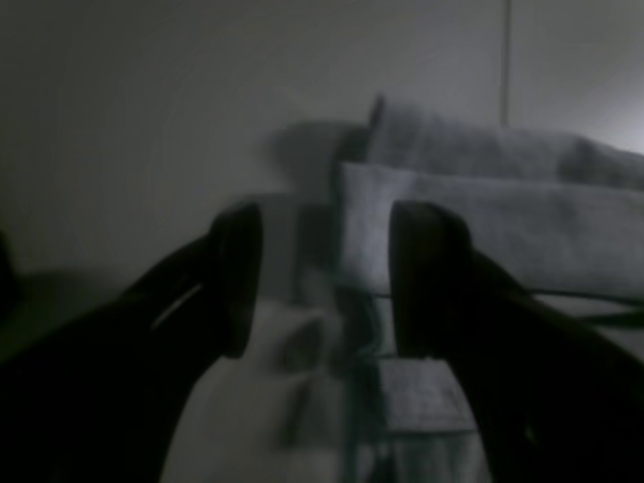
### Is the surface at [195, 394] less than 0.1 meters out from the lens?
nope

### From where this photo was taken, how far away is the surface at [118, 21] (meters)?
around 0.158 meters

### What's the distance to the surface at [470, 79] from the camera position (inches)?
around 6.9 inches

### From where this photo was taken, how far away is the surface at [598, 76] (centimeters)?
around 18.6 centimeters

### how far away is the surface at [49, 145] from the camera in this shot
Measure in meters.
around 0.146 meters

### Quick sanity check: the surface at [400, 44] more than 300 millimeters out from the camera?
nope

